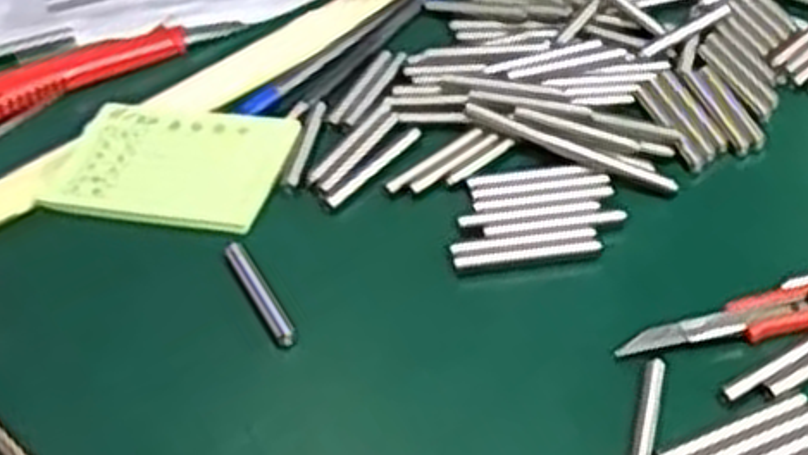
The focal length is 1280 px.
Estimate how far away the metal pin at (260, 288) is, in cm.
49.5
